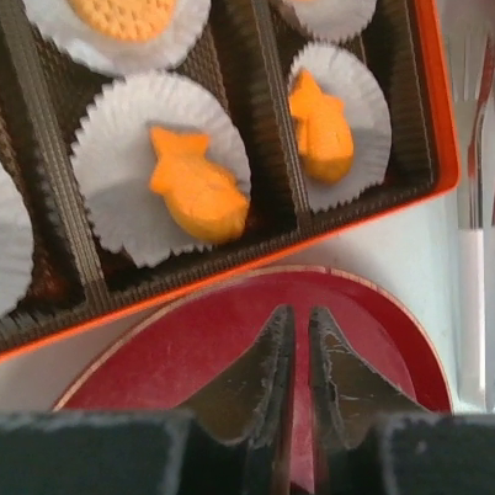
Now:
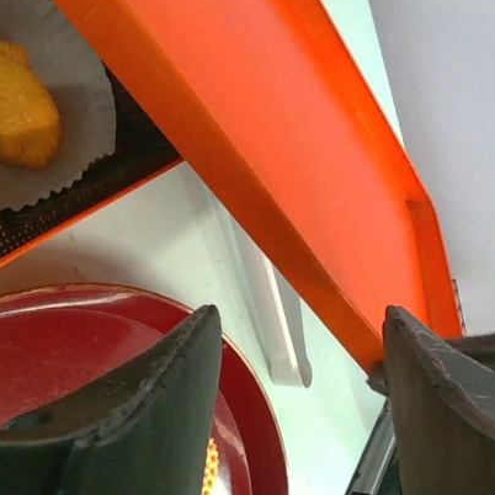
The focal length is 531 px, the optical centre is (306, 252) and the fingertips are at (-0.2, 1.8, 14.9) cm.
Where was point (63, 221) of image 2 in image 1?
[345, 224]
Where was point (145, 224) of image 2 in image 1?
[393, 242]
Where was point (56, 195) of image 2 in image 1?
[341, 206]
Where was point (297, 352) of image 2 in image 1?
[487, 379]
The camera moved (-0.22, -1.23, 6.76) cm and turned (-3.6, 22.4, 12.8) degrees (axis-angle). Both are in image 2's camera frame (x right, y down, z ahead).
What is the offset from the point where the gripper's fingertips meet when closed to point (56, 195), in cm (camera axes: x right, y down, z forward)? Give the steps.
Match in image 1: (341, 206)
Lens distortion: small
Without the rotation = (341, 206) rotated by (3.6, -22.4, -12.8) degrees = (112, 186)
Disparity in x = 112 − 56 = 56 px
Pixels from centre = 112 − 306 = -194 px
Depth = (focal length × move right − pixels from centre × move ahead) / disparity = (531 × (-0.22) − (-194) × 6.76) / 56 = (-116.82 − (-1311.44)) / 56 = 1194.62 / 56 = 21.3 cm
Right of the camera = (x − centre x) × depth / focal length = (56 − 306) × 21.3 / 531 = -10.0 cm
Down from the camera = (y − centre y) × depth / focal length = (195 − 252) × 21.3 / 531 = -2.3 cm
From the fingertips = (right, down, depth) − fingertips = (-10.0, -2.3, 21.3) − (-0.2, 1.8, 14.9) = (-9.8, -4.1, 6.4) cm
Would the fingertips close on that exact spot? no
